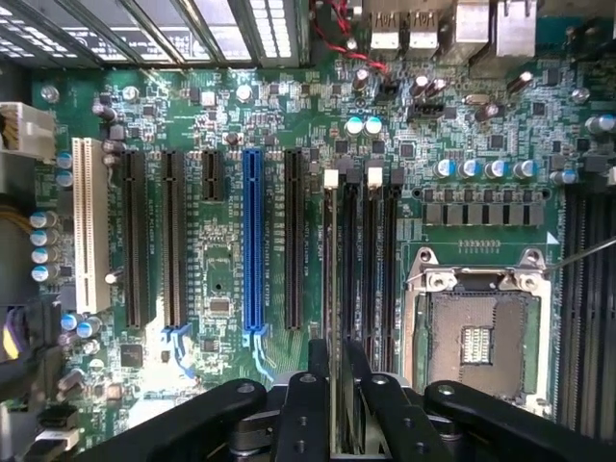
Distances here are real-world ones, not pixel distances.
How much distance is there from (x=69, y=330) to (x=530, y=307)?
0.239m

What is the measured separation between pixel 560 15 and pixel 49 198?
0.265m

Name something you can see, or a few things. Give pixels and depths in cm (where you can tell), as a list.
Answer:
- CPU socket (476, 332): 19.6 cm
- white latch (332, 178): 17.7 cm
- ram (338, 390)

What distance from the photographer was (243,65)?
19.0 centimetres

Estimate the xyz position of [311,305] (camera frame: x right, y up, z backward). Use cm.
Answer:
(0.2, -3.7, -19.8)

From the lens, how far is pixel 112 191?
19.4 centimetres

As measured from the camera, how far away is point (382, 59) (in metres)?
0.186

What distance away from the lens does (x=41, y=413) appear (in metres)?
0.197

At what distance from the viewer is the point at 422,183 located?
0.193 meters

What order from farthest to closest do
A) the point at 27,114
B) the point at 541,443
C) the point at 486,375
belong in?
the point at 486,375
the point at 27,114
the point at 541,443

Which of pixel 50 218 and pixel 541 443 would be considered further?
pixel 50 218

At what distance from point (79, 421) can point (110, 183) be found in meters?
0.129

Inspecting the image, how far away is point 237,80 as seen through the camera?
19.2cm

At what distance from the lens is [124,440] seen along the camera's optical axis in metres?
0.077

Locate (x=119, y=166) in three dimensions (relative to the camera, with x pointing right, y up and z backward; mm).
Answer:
(-94, 35, -190)

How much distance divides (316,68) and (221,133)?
0.058 meters

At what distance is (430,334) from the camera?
196 mm

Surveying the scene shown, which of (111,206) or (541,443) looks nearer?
(541,443)
